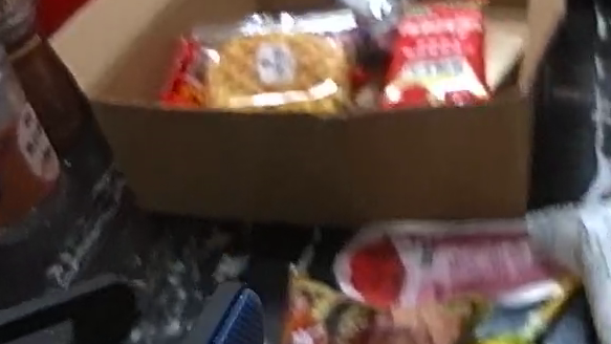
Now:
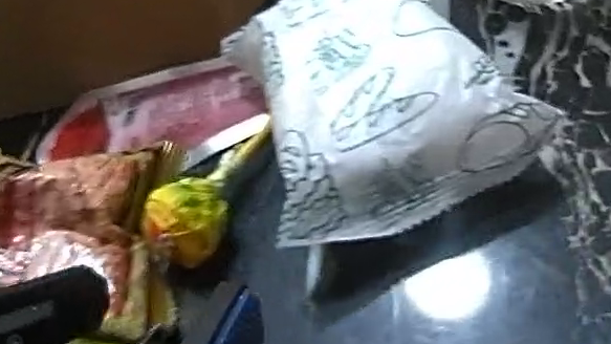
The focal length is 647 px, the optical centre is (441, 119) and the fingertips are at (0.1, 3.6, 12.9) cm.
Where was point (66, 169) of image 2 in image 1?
[416, 318]
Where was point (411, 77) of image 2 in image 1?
out of view
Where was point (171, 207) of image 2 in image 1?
out of view
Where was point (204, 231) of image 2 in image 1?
out of view
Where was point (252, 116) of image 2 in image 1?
[542, 282]
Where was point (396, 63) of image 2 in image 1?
out of view
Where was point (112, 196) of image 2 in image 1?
[453, 343]
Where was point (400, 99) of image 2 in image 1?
out of view
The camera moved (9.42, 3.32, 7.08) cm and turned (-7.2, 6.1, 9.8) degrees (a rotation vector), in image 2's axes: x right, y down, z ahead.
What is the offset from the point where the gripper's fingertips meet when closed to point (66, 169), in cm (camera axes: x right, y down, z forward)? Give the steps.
In image 1: (416, 318)
Lens distortion: too large to triangulate
Depth ≈ 18.5 cm
Right of the camera ≈ -12.2 cm
Down from the camera ≈ 1.6 cm
From the fingertips = (right, down, depth) - fingertips = (-12.2, 1.6, 18.5) - (0.1, 3.6, 12.9) = (-12.3, -2.0, 5.6) cm
Is that point where the fingertips would close? no
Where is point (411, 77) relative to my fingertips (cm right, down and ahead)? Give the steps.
In image 1: out of view, so can't triangulate
Depth ≈ 18.3 cm
Right of the camera = (x - centre x) · depth / focal length = (411 - 441) · 18.3 / 647 = -0.8 cm
Down from the camera = (y - centre y) · depth / focal length = (77 - 119) · 18.3 / 647 = -1.2 cm
From the fingertips = (right, down, depth) - fingertips = (-0.8, -1.2, 18.3) - (0.1, 3.6, 12.9) = (-0.9, -4.8, 5.4) cm
Is that point where the fingertips would close? no
